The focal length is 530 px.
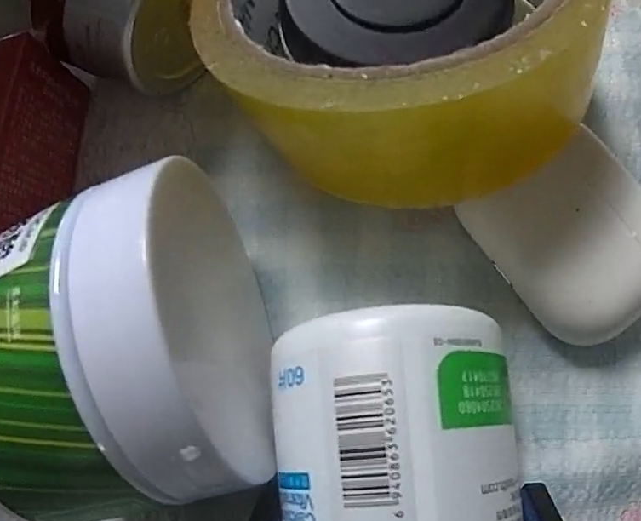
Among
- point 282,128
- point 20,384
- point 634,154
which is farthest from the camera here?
point 634,154

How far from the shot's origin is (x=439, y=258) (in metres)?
0.125

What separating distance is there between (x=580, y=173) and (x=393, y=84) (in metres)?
0.054

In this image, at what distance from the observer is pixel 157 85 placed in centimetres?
13.1

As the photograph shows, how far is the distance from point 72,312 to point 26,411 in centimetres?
1.8

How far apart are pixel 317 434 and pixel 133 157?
3.90 inches

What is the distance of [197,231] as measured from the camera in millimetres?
97

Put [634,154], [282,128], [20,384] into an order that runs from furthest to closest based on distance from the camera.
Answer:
[634,154] > [282,128] > [20,384]

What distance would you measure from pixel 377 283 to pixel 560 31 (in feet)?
0.235

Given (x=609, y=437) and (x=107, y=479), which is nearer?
(x=107, y=479)

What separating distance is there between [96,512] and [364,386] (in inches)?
2.21

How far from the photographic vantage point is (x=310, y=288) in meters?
0.127

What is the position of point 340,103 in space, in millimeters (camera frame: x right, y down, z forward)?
(3, -28, 90)

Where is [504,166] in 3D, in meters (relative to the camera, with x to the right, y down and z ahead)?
(0.038, -0.021, 0.105)

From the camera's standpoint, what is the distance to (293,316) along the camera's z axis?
0.414 ft

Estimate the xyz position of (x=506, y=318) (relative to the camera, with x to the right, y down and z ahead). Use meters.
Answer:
(0.044, 0.013, 0.119)

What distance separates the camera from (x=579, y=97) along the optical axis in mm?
99

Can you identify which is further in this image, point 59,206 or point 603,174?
point 603,174

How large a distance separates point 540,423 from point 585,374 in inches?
0.67

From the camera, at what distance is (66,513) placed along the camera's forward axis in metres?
0.082

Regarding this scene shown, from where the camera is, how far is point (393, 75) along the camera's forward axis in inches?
3.43

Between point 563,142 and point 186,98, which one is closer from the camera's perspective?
point 563,142

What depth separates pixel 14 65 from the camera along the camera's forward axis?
0.375 ft
